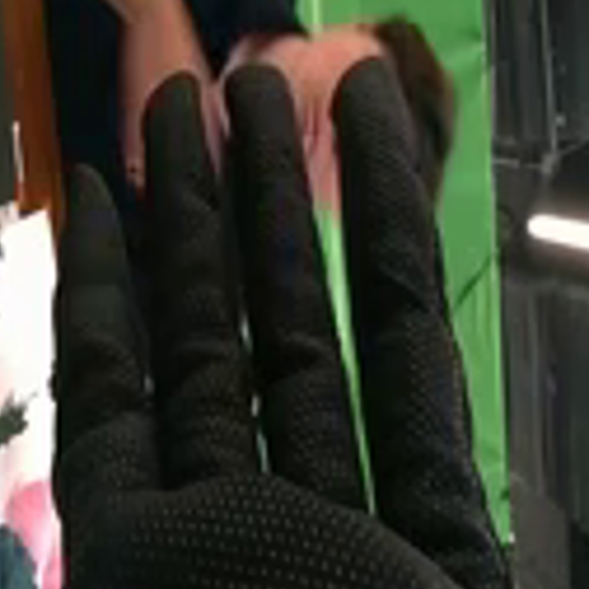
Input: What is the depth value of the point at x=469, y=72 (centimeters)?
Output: 142.4
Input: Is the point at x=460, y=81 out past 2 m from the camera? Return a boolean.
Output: false
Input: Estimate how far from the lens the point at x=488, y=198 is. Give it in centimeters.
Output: 147.8
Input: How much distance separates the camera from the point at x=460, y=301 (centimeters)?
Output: 149.9
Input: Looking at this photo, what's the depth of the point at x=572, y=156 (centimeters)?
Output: 214.2
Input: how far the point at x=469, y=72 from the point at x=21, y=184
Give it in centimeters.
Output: 127.1
